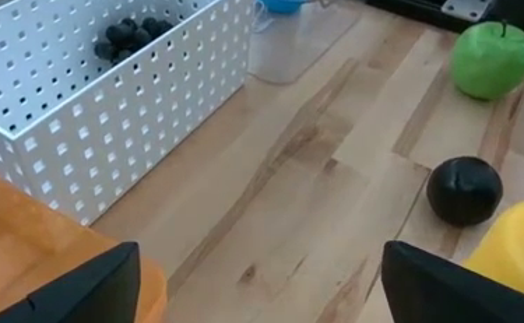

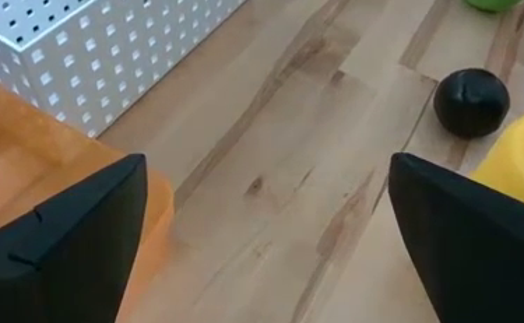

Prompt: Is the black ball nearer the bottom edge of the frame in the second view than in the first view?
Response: No

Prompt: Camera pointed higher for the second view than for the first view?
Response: No

